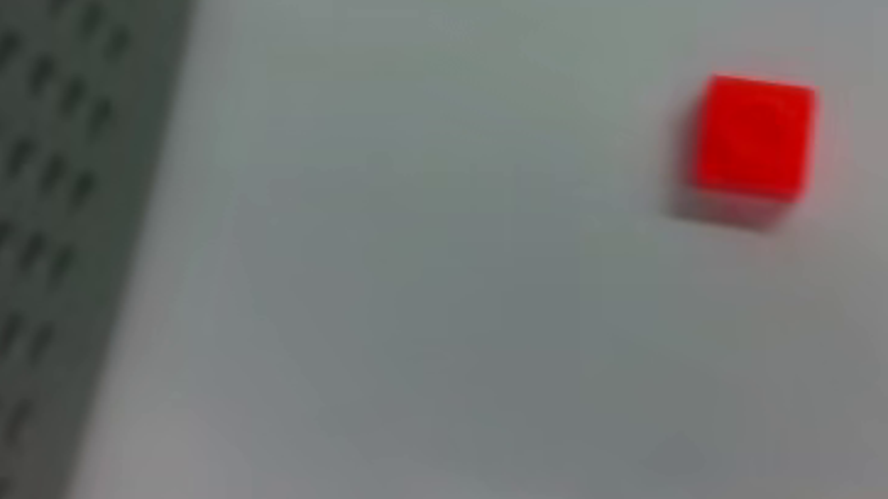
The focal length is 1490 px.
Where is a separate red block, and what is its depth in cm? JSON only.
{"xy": [752, 125], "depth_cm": 21.6}
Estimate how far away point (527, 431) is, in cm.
22.1
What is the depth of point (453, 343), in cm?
22.5
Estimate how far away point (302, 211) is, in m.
0.232
